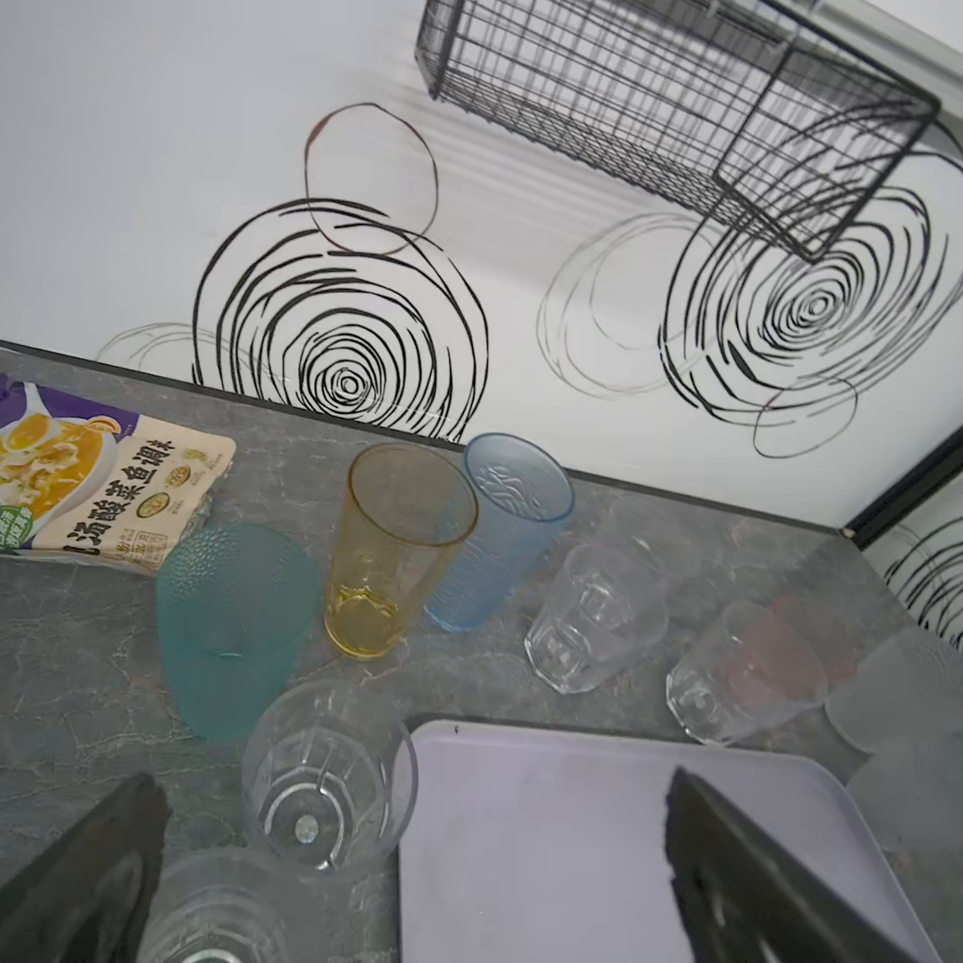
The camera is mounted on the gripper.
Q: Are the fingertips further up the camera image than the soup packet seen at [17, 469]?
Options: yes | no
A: no
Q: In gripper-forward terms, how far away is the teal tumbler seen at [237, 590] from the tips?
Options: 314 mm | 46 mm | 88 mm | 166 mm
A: 166 mm
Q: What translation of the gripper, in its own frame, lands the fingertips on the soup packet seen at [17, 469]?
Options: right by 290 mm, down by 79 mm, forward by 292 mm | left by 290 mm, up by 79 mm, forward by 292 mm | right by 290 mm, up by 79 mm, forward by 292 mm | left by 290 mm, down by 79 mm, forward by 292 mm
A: left by 290 mm, down by 79 mm, forward by 292 mm
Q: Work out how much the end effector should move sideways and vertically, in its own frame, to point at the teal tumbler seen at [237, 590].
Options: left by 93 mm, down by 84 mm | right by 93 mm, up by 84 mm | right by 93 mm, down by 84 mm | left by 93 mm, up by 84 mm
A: left by 93 mm, down by 84 mm
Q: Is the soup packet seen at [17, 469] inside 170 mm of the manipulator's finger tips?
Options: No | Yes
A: No
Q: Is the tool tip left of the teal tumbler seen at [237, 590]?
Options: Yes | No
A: No
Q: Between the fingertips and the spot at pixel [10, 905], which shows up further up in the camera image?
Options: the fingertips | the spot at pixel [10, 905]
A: the fingertips
